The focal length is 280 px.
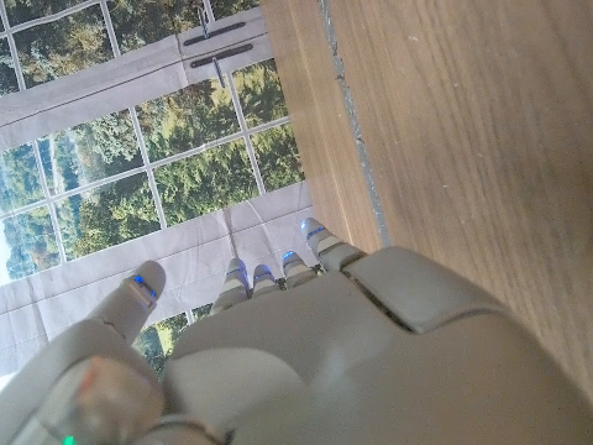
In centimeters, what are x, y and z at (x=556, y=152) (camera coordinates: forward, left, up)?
(12.3, -9.7, 2.4)

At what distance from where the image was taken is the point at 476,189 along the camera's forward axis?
16.3cm

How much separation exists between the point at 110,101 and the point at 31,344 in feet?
1.445

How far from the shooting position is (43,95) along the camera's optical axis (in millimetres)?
473

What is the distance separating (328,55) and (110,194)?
43.5 centimetres

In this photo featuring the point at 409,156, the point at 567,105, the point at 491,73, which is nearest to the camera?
the point at 567,105

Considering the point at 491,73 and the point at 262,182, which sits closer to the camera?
the point at 491,73

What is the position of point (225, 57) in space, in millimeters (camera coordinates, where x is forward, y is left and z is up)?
(528, 140, 294)

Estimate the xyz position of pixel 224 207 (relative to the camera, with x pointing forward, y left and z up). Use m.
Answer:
(0.508, 0.139, 0.026)

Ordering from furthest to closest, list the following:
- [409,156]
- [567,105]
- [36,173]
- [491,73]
1. [36,173]
2. [409,156]
3. [491,73]
4. [567,105]

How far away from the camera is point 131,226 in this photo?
47.7 cm

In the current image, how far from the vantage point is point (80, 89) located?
1.588 ft

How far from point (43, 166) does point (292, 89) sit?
481mm

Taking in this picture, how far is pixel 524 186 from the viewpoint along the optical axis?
138mm

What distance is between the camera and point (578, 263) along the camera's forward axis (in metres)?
0.126

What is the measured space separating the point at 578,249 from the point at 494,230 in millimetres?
35

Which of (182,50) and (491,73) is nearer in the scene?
(491,73)

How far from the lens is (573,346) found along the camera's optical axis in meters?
0.136

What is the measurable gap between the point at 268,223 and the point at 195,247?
0.143 metres

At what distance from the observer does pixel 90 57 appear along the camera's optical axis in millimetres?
493

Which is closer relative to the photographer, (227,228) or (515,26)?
(515,26)

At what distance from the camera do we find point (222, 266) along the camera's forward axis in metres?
0.498

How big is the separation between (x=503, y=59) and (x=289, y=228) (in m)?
0.413
